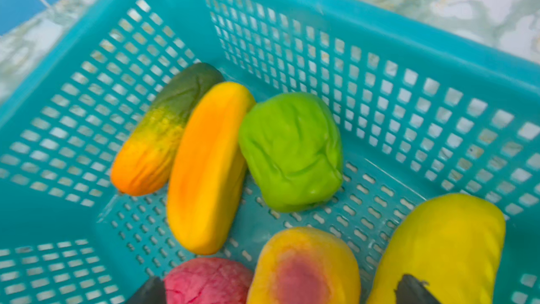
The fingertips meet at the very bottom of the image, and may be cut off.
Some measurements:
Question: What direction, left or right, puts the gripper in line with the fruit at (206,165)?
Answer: Left.

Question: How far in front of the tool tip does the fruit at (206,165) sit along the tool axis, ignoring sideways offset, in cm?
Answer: ~10.9 cm.

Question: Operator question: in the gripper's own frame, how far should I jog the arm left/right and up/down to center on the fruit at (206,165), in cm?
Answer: Left by 4.9 cm / down by 2.5 cm.

